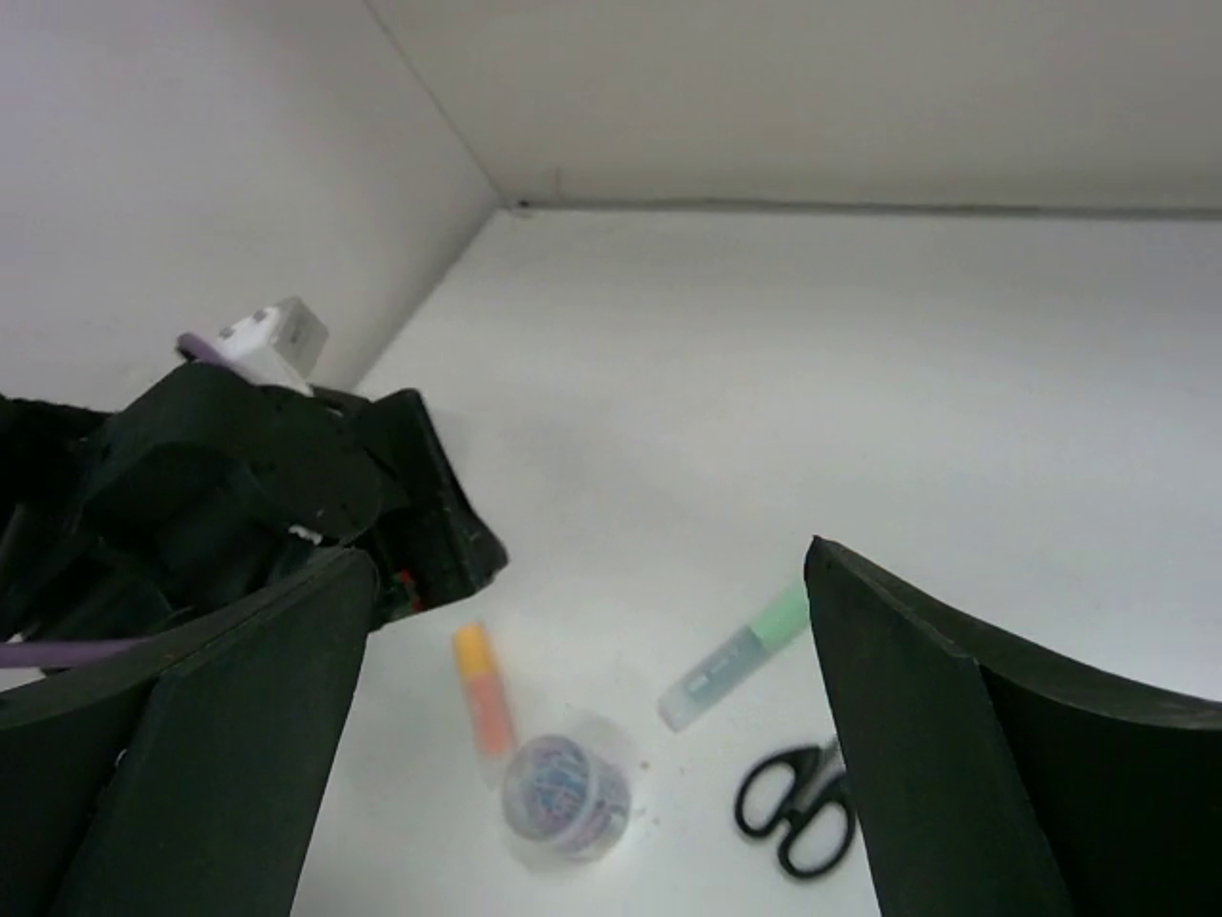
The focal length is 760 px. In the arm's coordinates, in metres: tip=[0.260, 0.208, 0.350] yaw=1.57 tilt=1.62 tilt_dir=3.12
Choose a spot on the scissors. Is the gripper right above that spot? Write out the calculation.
Scissors: pixel (816, 791)
Spot straight below the gripper: (882, 913)
Gap right in the picture ≈ -0.020 m
Gap up in the picture ≈ 0.059 m
Picture right, in the arm's axes = (cos(yaw), sin(yaw)) = (cos(1.57), sin(1.57)) = (0.001, 1.000)
Picture up, in the arm's axes = (-sin(yaw), cos(yaw)) = (-1.000, 0.001)
Move = gap right × picture right + gap up × picture up = -0.020 × (0.001, 1.000) + 0.059 × (-1.000, 0.001) = (-0.059, -0.020) m
New position = tip + move = (0.260, 0.208) + (-0.059, -0.020) = (0.201, 0.188) m
Length of the move = √((-0.059)² + (-0.020)²) = 0.062 m
Lined up (within 0.02 m)? 0.062 ≥ 0.02, so no
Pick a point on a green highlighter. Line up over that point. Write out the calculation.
Green highlighter: pixel (722, 669)
Spot straight below the gripper: (882, 913)
Gap right in the picture ≈ -0.061 m
Gap up in the picture ≈ 0.135 m
Picture right, in the arm's axes = (cos(yaw), sin(yaw)) = (cos(1.57), sin(1.57)) = (0.001, 1.000)
Picture up, in the arm's axes = (-sin(yaw), cos(yaw)) = (-1.000, 0.001)
Move = gap right × picture right + gap up × picture up = -0.061 × (0.001, 1.000) + 0.135 × (-1.000, 0.001) = (-0.135, -0.061) m
New position = tip + move = (0.260, 0.208) + (-0.135, -0.061) = (0.125, 0.147) m
Length of the move = √((-0.135)² + (-0.061)²) = 0.148 m
Lined up before moving (within 0.02 m)? 0.148 ≥ 0.02, so no
